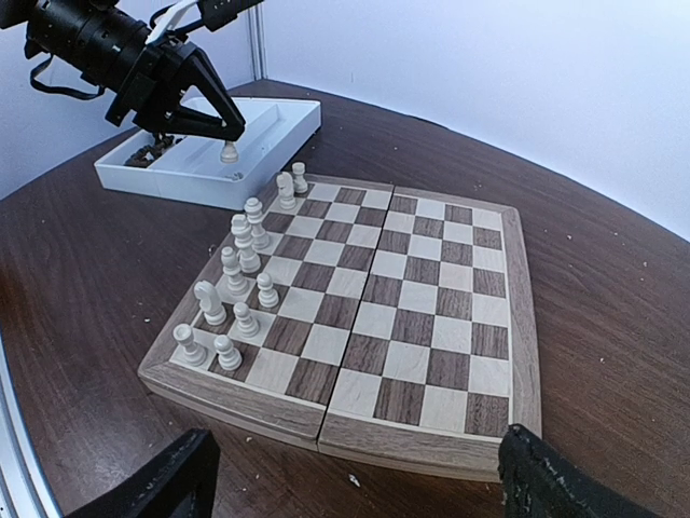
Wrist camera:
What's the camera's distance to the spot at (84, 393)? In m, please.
Close to 0.233 meters.
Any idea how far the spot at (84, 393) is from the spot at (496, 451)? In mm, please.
approx 314 millimeters
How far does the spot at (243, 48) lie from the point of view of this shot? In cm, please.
Maybe 80.8 centimeters.
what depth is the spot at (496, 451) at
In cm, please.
It's about 19.3 centimeters away.
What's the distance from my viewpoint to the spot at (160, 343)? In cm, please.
The spot at (160, 343) sits about 24.9 centimeters away.
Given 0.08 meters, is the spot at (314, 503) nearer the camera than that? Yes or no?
No.
